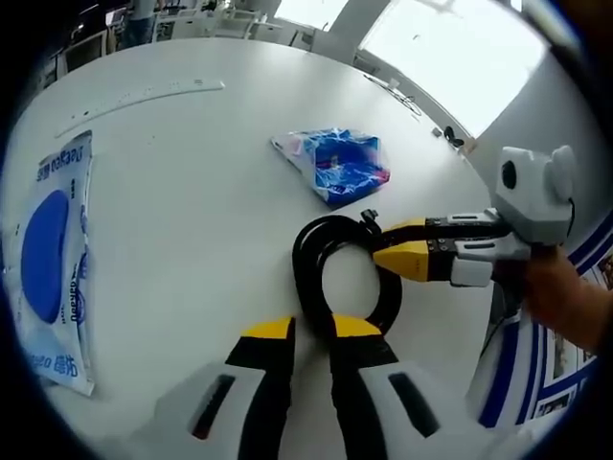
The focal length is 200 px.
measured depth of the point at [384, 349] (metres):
0.071
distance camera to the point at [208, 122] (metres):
0.186
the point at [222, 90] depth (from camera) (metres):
0.233
